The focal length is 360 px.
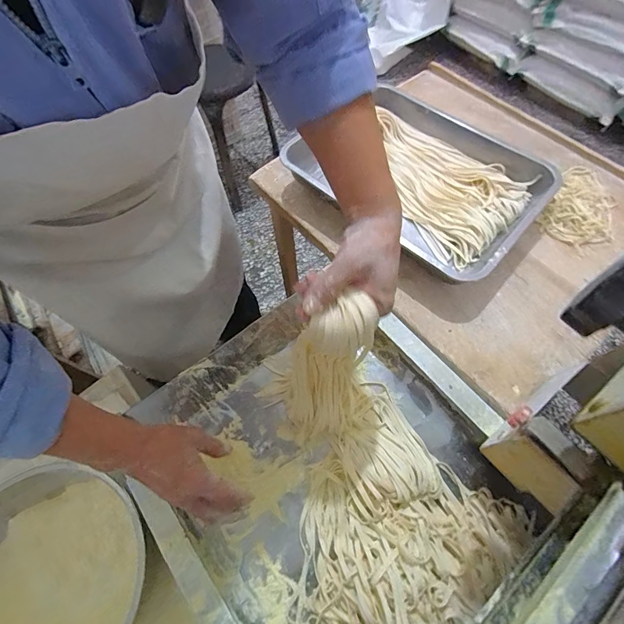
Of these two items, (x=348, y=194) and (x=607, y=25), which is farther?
(x=607, y=25)

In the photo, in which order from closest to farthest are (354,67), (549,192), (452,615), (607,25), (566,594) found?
(566,594)
(354,67)
(452,615)
(549,192)
(607,25)

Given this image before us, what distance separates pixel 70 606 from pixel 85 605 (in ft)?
0.069

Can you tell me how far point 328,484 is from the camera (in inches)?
19.06

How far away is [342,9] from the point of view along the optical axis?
0.939ft

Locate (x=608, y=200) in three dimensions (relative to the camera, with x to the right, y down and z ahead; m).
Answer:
(0.527, -0.199, 0.632)

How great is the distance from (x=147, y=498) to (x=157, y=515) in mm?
25

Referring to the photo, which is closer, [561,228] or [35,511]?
[35,511]

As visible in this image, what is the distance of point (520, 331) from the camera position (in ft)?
1.732

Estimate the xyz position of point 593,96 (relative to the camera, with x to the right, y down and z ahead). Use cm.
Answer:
(123.4, -94.2, 155.7)

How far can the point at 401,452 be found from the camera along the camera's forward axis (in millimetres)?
483

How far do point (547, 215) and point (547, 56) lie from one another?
1566mm

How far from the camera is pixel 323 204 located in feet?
2.060

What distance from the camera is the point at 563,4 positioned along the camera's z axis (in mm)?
1427

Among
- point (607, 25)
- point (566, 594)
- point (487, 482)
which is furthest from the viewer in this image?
point (607, 25)

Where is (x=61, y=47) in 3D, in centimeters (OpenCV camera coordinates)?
(-11.7, -12.3, 16.6)

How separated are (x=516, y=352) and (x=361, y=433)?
250 millimetres

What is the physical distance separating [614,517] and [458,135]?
0.625 metres

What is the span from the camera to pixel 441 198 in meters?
0.622

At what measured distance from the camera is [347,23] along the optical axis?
294mm

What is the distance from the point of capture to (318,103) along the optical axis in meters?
0.312

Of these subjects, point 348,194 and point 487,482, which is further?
point 487,482

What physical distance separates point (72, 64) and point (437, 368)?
483 mm
